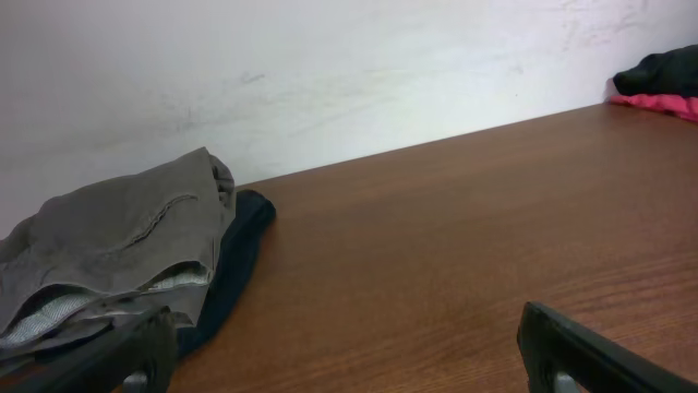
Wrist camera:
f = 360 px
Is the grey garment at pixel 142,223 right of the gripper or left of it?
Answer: Left
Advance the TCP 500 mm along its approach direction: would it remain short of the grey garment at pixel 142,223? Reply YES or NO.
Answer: NO
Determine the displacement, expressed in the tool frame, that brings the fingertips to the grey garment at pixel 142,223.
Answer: Left: 216 mm, then down: 113 mm, then forward: 246 mm
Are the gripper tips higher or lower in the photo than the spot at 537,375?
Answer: Higher
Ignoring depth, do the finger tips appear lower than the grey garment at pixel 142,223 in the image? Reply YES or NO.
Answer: YES
